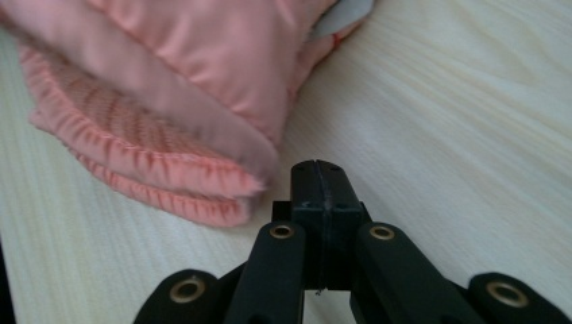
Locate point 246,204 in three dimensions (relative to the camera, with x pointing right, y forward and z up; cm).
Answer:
(-1.4, 10.5, -1.5)

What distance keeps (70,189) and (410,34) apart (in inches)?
7.64

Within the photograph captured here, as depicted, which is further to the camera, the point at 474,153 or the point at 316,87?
the point at 316,87

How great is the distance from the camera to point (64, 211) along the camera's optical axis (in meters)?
0.146

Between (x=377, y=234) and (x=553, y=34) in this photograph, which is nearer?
(x=377, y=234)

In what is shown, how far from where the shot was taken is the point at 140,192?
134 millimetres

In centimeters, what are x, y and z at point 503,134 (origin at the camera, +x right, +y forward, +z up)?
(9.2, 12.2, 1.2)

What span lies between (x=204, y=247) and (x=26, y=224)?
99 mm

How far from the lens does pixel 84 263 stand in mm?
132

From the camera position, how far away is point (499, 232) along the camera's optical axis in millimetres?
108

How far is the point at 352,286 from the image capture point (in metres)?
0.076

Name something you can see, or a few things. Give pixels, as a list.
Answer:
- ribbed pink cuffs (154, 176)

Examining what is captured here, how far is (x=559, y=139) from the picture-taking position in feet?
0.384

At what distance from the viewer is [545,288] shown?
9.9 centimetres

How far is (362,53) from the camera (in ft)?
0.499

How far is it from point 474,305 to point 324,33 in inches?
5.11

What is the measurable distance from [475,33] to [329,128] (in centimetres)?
8.9

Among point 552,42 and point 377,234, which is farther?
point 552,42
